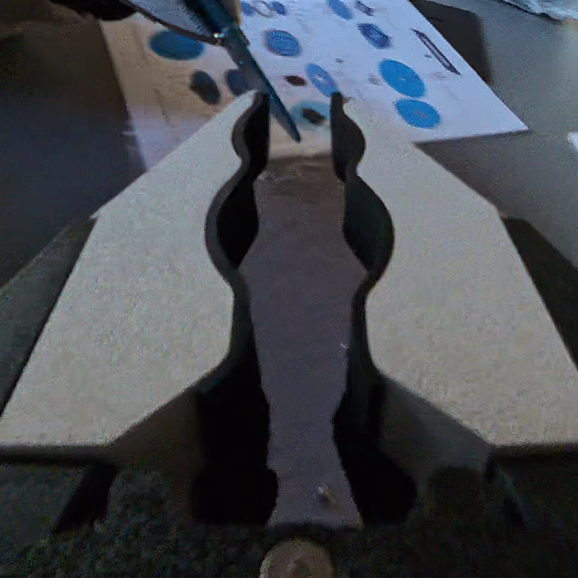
What distance separates point column 45, row 175 from the open booklet located at column 366, row 62?
a. 26.0cm b. 12.1cm c. 55.7cm
a
How far back from the lens is the open booklet located at column 366, row 62?
a. 63.7cm b. 44.5cm c. 21.7cm d. 31.1cm
b
From where this photo was taken, how far away is the desk located at column 559, row 92?
a. 47.8cm b. 23.1cm
a
